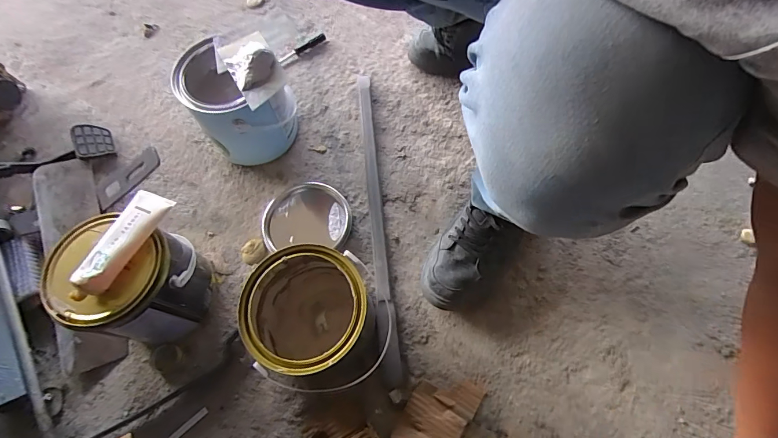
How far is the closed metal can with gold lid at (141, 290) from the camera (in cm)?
55.1
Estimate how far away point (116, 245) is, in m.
0.466
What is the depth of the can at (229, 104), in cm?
68.0
